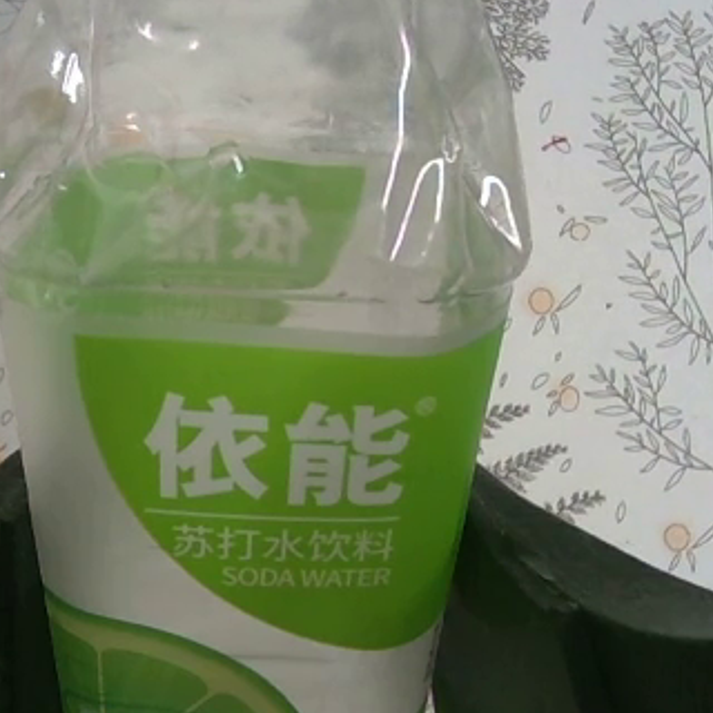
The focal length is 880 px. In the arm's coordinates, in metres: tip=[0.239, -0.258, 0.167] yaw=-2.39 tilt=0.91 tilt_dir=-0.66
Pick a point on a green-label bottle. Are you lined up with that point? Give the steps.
Green-label bottle: pixel (250, 442)
Where the gripper would land if lowered straight down: (248, 441)
Error right in the image ≈ 0.013 m
Error up in the image ≈ 0.007 m
Image right, in the arm's axes = (cos(yaw), sin(yaw)) = (cos(-2.39), sin(-2.39)) = (-0.731, -0.683)
Image up, in the arm's axes = (-sin(yaw), cos(yaw)) = (0.683, -0.731)
Move = error right × image right + error up × image up = 0.013 × (-0.731, -0.683) + 0.007 × (0.683, -0.731) = (-0.005, -0.014) m
Target = tip + move = (0.239, -0.258) + (-0.005, -0.014) = (0.234, -0.272) m
Length of the move = √((-0.005)² + (-0.014)²) = 0.015 m
Lined up (within 0.02 m)? 0.015 < 0.02, so yes
